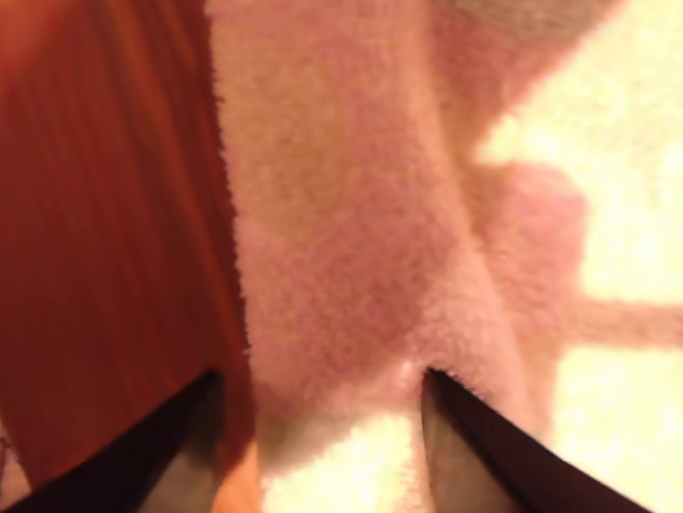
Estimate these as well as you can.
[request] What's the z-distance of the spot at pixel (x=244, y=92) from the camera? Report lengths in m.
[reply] 0.125 m, roughly.
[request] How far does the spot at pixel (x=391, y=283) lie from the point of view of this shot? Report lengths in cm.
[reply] The camera is 13.3 cm from the spot at pixel (x=391, y=283).
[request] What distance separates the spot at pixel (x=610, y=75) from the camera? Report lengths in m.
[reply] Estimated at 0.129 m.
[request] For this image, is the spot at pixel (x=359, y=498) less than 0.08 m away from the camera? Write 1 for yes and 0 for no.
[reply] 0
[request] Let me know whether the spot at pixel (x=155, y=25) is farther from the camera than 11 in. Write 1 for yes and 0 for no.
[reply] 0
